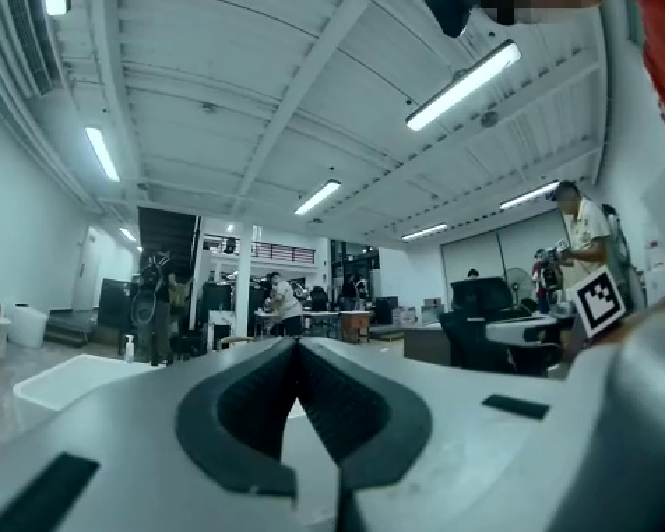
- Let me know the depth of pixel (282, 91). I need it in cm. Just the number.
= 152.3
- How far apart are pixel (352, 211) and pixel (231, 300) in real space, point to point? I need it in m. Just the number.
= 3.102
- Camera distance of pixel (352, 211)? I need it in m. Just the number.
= 4.396
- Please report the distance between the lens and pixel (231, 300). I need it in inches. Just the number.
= 151.6
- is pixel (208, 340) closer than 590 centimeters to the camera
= yes
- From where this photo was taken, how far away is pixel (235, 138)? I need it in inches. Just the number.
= 80.6
